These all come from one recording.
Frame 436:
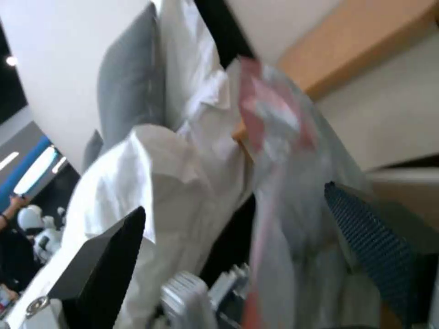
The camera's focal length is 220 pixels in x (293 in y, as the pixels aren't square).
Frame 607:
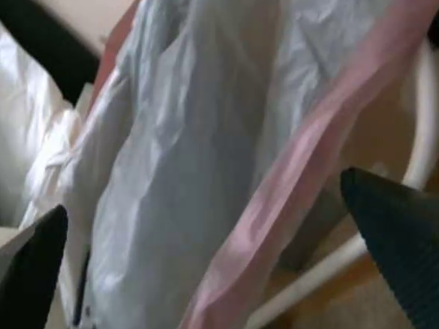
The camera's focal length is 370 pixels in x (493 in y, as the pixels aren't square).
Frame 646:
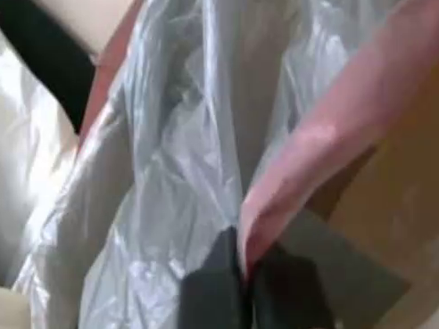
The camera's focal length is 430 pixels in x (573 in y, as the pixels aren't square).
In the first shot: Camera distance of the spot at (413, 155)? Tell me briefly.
It's 34.3 centimeters away.
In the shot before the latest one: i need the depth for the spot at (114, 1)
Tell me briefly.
It's about 76.9 centimeters away.
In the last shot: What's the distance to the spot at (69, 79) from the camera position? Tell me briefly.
Maybe 82.2 centimeters.
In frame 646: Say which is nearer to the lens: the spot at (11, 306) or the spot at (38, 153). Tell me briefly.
The spot at (11, 306), I think.
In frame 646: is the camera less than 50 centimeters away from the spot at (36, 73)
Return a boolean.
false
